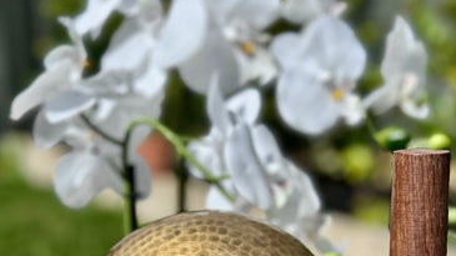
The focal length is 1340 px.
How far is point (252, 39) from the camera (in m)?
0.759
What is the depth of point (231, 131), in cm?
71.6
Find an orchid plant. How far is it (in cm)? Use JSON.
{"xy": [229, 85], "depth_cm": 76.7}
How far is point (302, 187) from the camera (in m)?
0.746
